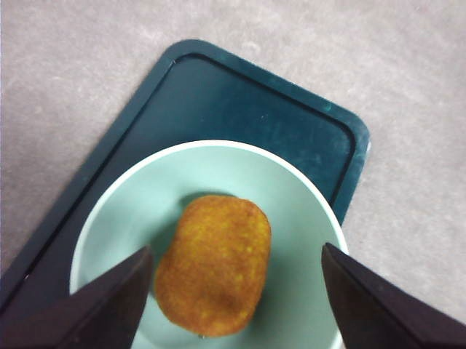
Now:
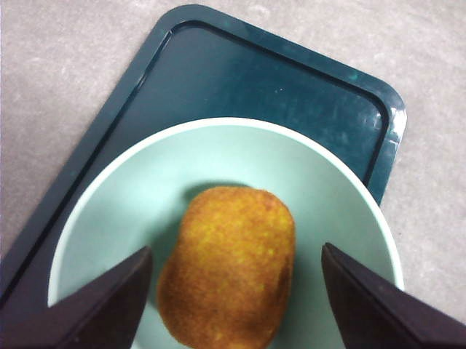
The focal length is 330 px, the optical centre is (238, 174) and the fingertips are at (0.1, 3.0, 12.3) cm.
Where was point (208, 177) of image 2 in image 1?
[201, 187]
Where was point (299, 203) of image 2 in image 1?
[276, 212]
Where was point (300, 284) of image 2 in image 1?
[271, 277]
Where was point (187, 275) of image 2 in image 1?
[181, 266]
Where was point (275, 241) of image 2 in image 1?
[253, 241]
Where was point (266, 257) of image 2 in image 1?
[245, 253]
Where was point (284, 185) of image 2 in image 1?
[264, 196]
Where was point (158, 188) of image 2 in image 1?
[159, 195]
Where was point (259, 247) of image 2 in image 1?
[240, 245]
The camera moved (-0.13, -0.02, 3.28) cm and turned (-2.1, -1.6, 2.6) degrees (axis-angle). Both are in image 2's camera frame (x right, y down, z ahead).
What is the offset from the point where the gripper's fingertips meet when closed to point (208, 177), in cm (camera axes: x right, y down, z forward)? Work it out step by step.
Same point in image 1: (201, 187)
Lens distortion: small
With the camera's turn undone = (201, 187) rotated by (2.1, 1.6, -2.6) degrees = (211, 176)
Shift in x = 211 - 208 = 3 px, too small to triangulate
Estimated depth ~ 16.1 cm
Right of the camera = (x - centre x) * depth / focal length = (208 - 238) * 16.1 / 330 = -1.5 cm
Down from the camera = (y - centre y) * depth / focal length = (177 - 174) * 16.1 / 330 = 0.1 cm
From the fingertips = (right, down, depth) - fingertips = (-1.5, 0.1, 16.1) - (0.1, 3.0, 12.3) = (-1.6, -2.9, 3.8) cm
Between the fingers? no
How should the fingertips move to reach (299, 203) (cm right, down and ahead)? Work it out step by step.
Same point in image 1: (276, 212)
Lens distortion: small, but the point shifts too little to triangulate reliably
Estimated depth ~ 15.7 cm
Right of the camera = (x - centre x) * depth / focal length = (299 - 238) * 15.7 / 330 = 2.9 cm
Down from the camera = (y - centre y) * depth / focal length = (203 - 174) * 15.7 / 330 = 1.4 cm
From the fingertips = (right, down, depth) - fingertips = (2.9, 1.4, 15.7) - (0.1, 3.0, 12.3) = (2.8, -1.6, 3.4) cm
Between the fingers? no
